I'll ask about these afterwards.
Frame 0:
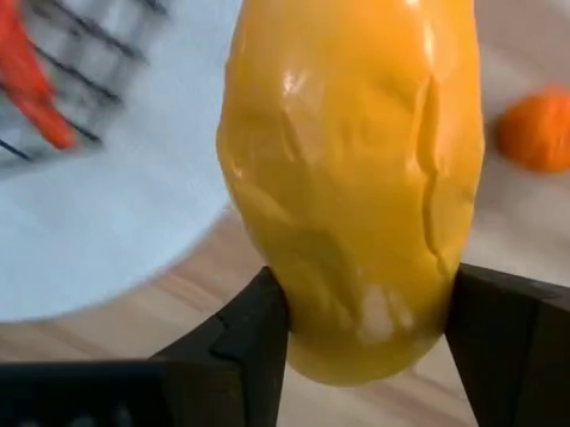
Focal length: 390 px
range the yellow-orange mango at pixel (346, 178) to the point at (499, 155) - 0.17 m.
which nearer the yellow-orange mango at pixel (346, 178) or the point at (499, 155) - The yellow-orange mango at pixel (346, 178).
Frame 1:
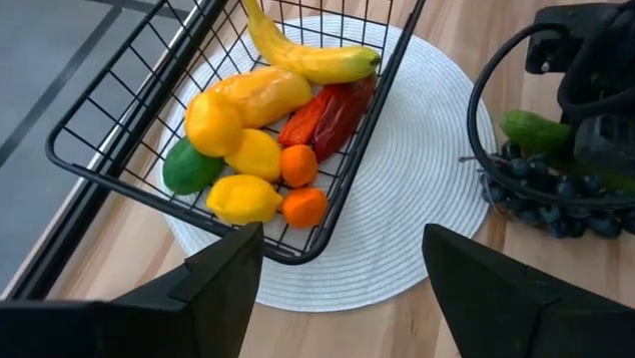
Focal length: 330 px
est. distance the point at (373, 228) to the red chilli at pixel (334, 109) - 0.13 m.
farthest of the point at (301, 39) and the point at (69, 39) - The point at (69, 39).
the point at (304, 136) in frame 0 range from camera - 0.07 m.
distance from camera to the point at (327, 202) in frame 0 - 0.07 m.
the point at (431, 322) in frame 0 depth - 0.09 m.
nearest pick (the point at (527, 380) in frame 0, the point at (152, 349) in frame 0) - The point at (527, 380) in frame 0.
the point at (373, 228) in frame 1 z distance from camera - 0.32 m.
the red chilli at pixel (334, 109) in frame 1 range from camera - 0.34 m.
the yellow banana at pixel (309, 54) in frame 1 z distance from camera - 0.34 m.
